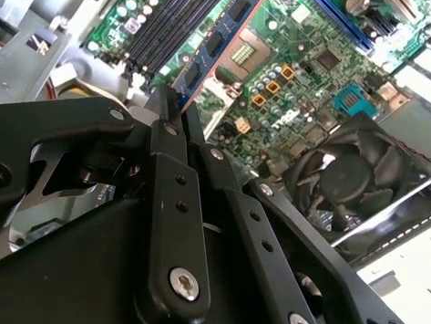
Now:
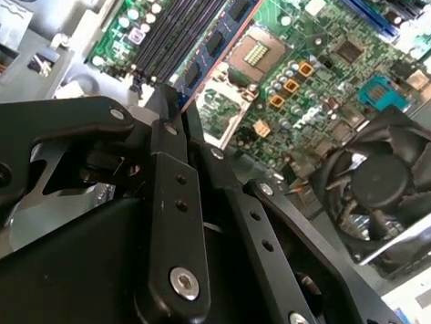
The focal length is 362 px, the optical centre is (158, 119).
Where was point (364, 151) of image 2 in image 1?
[334, 151]
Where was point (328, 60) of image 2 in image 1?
[308, 66]
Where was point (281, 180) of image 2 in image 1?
[256, 176]
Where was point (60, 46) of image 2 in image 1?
[59, 27]
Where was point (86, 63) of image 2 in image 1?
[81, 47]
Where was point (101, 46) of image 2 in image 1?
[98, 32]
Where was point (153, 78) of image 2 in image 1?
[144, 68]
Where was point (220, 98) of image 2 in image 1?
[206, 92]
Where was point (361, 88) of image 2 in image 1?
[336, 95]
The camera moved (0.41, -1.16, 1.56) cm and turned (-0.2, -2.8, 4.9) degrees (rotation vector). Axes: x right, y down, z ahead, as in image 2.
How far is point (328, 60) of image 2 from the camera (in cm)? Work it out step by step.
Same point in image 1: (308, 66)
Lens distortion: small
Without the rotation = (308, 66) rotated by (0.2, 2.8, -4.9) degrees = (324, 50)
Shift in y = 50 - 60 = -10 px
Pixels from centre = 50 - 119 = -69 px
Depth = (focal length * move down - pixels from centre * move ahead) / shift = (362 * (-1.16) - (-69) * 1.56) / (-10) = (-419.92 - (-107.64)) / (-10) = -312.28 / (-10) = 31.2 cm
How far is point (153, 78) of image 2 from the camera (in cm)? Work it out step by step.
Same point in image 1: (144, 68)
Lens distortion: small
Without the rotation = (144, 68) rotated by (0.2, 2.8, -4.9) degrees = (157, 67)
Shift in y = 67 - 78 = -11 px
Pixels from centre = 67 - 119 = -52 px
Depth = (focal length * move down - pixels from centre * move ahead) / shift = (362 * (-1.16) - (-52) * 1.56) / (-11) = (-419.92 - (-81.12)) / (-11) = -338.8 / (-11) = 30.8 cm
